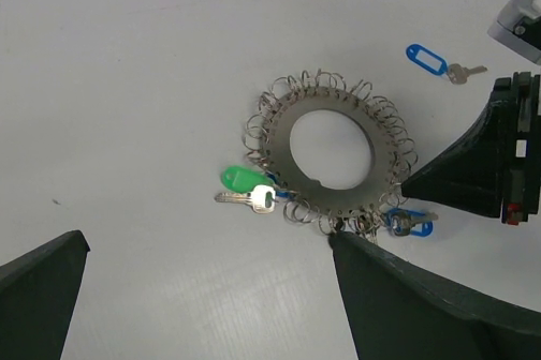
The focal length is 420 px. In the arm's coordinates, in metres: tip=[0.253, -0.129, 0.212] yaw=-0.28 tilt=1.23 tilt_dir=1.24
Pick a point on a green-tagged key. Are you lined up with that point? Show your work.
Green-tagged key: pixel (239, 180)
Where the gripper would land if lowered straight down: (172, 295)
Offset right in the image ≈ 0.055 m
Offset up in the image ≈ 0.099 m
Image right, in the arm's axes = (cos(yaw), sin(yaw)) = (cos(-0.28), sin(-0.28)) = (0.961, -0.276)
Image up, in the arm's axes = (-sin(yaw), cos(yaw)) = (0.276, 0.961)
Move = offset right × image right + offset up × image up = 0.055 × (0.961, -0.276) + 0.099 × (0.276, 0.961) = (0.080, 0.080) m
New position = tip + move = (0.253, -0.129) + (0.080, 0.080) = (0.333, -0.049) m
Distance to move = √(0.080² + 0.080²) = 0.113 m
Lined up (within 0.02 m)? 0.113 ≥ 0.02, so no
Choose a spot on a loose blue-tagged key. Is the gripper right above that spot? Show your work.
Loose blue-tagged key: pixel (427, 57)
Where the gripper would land if lowered straight down: (172, 295)
Offset right in the image ≈ 0.271 m
Offset up in the image ≈ 0.260 m
Image right, in the arm's axes = (cos(yaw), sin(yaw)) = (cos(-0.28), sin(-0.28)) = (0.961, -0.276)
Image up, in the arm's axes = (-sin(yaw), cos(yaw)) = (0.276, 0.961)
Move = offset right × image right + offset up × image up = 0.271 × (0.961, -0.276) + 0.260 × (0.276, 0.961) = (0.332, 0.175) m
New position = tip + move = (0.253, -0.129) + (0.332, 0.175) = (0.585, 0.046) m
Distance to move = √(0.332² + 0.175²) = 0.375 m
Lined up (within 0.02 m)? 0.375 ≥ 0.02, so no
